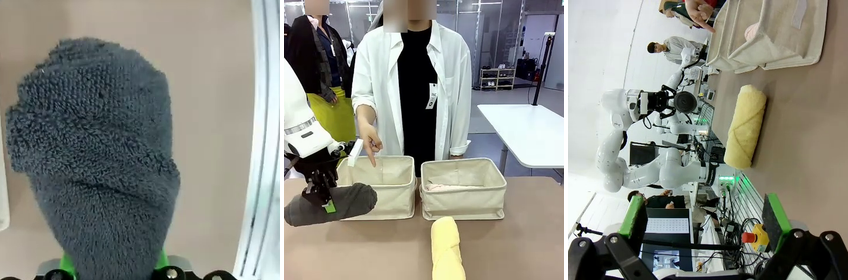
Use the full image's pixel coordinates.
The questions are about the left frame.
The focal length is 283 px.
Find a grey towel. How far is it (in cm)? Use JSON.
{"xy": [95, 167], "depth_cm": 9.5}
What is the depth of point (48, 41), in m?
0.320
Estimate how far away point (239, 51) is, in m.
0.298
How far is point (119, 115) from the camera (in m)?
0.096
